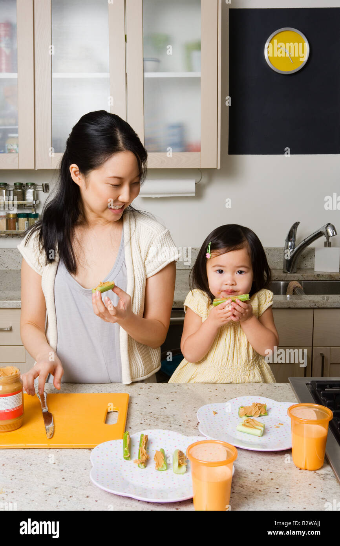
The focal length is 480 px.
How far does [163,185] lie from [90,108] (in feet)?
1.76

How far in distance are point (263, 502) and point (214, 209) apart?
84.5 inches

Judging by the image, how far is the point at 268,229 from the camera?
2770 millimetres

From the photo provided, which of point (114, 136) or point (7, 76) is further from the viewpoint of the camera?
point (7, 76)

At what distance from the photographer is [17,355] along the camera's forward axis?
221cm

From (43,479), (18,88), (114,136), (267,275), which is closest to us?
(43,479)

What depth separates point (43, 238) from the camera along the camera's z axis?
133cm

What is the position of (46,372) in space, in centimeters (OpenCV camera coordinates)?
(-28, 23, 108)

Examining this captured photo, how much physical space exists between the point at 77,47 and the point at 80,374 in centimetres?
174

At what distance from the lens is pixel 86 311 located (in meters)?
1.33

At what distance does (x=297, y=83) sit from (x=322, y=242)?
0.90 meters

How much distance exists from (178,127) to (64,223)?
1.24 metres

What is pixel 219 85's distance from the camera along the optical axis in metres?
2.34

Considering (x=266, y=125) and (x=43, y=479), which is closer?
(x=43, y=479)

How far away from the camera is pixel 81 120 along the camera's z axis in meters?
1.28

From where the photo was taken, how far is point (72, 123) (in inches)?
94.3

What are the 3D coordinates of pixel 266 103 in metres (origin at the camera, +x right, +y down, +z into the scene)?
(0.54, -0.95, 2.68)

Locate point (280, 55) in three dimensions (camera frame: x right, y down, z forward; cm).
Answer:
(61, -119, 264)

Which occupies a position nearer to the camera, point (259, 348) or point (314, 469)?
point (314, 469)

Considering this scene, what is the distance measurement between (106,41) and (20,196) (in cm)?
93

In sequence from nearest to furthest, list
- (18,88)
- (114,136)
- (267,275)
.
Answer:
(114,136) < (267,275) < (18,88)

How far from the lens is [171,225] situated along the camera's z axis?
2.77 m

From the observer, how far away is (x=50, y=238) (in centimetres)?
132
